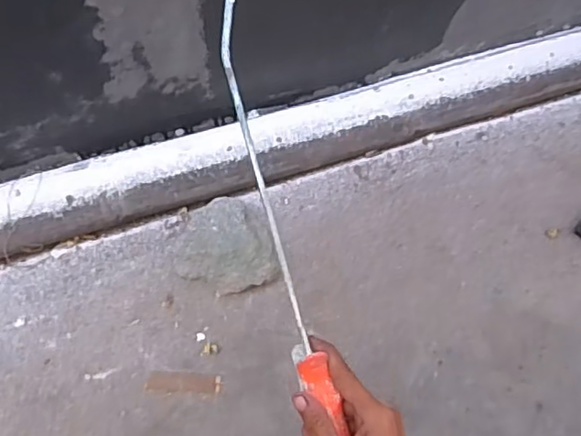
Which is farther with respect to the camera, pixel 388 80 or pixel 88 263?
pixel 388 80

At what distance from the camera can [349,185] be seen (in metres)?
0.848

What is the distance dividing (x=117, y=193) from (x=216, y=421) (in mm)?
299

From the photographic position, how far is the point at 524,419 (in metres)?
0.697

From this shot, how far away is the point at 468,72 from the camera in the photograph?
2.862ft

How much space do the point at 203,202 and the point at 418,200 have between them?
30.2 centimetres

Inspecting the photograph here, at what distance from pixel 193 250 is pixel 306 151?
0.201 metres

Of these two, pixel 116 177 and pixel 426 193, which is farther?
pixel 426 193

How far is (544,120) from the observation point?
3.044 feet

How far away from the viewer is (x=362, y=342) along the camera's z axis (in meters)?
0.736

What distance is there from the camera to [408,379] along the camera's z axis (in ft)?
2.347

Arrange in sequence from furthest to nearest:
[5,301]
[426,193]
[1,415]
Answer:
1. [426,193]
2. [5,301]
3. [1,415]

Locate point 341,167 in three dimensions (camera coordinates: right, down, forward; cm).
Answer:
(7.4, -7.4, 85.9)

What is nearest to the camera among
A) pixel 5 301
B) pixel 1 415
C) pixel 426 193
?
pixel 1 415

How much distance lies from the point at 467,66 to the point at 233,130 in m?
0.367

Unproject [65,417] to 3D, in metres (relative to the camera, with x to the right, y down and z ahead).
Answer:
(-0.255, 0.225, 0.672)

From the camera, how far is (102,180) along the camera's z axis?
73.6cm

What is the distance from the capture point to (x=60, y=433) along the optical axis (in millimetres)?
664

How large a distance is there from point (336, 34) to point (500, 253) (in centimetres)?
36.5

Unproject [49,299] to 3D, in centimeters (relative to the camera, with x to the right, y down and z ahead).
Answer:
(-30.0, 10.1, 74.2)

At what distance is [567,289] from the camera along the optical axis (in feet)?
2.546

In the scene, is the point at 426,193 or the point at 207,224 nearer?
the point at 207,224

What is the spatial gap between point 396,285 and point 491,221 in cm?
17.6
